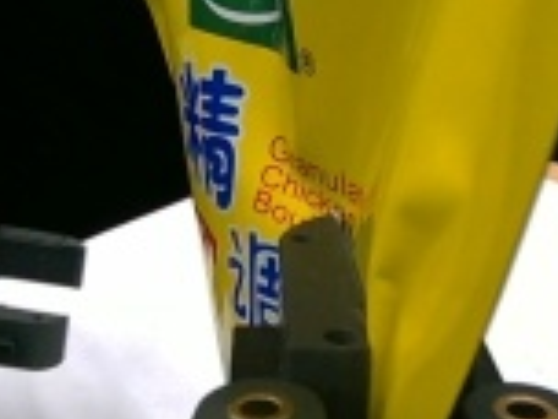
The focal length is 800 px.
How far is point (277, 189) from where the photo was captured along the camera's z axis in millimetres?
131

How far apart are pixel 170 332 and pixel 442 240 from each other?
0.425 meters

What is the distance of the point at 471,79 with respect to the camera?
66mm

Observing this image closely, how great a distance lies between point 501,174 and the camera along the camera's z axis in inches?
2.51

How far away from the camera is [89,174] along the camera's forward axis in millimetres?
1188

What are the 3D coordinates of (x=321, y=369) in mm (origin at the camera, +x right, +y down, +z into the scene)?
(4, 16, 80)

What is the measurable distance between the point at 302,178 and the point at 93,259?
0.475 meters

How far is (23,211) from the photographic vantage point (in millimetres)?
1165

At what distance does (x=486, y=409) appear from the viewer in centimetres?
7.2

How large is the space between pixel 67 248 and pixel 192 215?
0.266 meters

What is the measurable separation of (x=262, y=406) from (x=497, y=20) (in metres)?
0.040

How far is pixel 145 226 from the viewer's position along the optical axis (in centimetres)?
61.4

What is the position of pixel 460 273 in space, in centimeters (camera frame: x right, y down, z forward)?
(1.5, 0.6, 6.8)

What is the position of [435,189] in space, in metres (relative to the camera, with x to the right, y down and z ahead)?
(0.014, -0.002, 0.070)

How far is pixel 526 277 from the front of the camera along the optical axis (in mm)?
480

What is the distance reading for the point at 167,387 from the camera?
43.4cm
